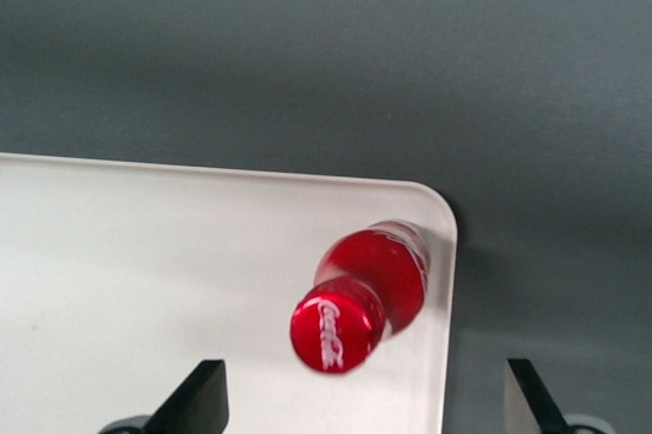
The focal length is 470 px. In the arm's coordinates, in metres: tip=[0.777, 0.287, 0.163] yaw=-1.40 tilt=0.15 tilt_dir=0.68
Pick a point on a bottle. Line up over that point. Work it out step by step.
Bottle: at (359, 304)
Where the gripper would land: (366, 354)
Error right in the picture ≈ -0.002 m
Error up in the picture ≈ 0.018 m
Picture right, in the arm's axes = (cos(yaw), sin(yaw)) = (cos(-1.40), sin(-1.40)) = (0.170, -0.985)
Picture up, in the arm's axes = (-sin(yaw), cos(yaw)) = (0.985, 0.170)
Move = error right * picture right + error up * picture up = -0.002 * (0.170, -0.985) + 0.018 * (0.985, 0.170) = (0.017, 0.005) m
Goal = tip + move = (0.777, 0.287) + (0.017, 0.005) = (0.794, 0.292) m
Length of the move = sqrt(0.017^2 + 0.005^2) = 0.018 m
Lined up before moving (within 0.02 m)? 0.018 < 0.02, so yes
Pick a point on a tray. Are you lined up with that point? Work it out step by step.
Tray: at (141, 280)
Where the gripper would land: (366, 354)
Error right in the picture ≈ -0.181 m
Error up in the picture ≈ 0.004 m
Picture right, in the arm's axes = (cos(yaw), sin(yaw)) = (cos(-1.40), sin(-1.40)) = (0.170, -0.985)
Picture up, in the arm's axes = (-sin(yaw), cos(yaw)) = (0.985, 0.170)
Move = error right * picture right + error up * picture up = -0.181 * (0.170, -0.985) + 0.004 * (0.985, 0.170) = (-0.027, 0.179) m
Goal = tip + move = (0.777, 0.287) + (-0.027, 0.179) = (0.750, 0.466) m
Length of the move = sqrt((-0.027)^2 + 0.179^2) = 0.181 m
Lined up (within 0.02 m)? 0.181 >= 0.02, so no
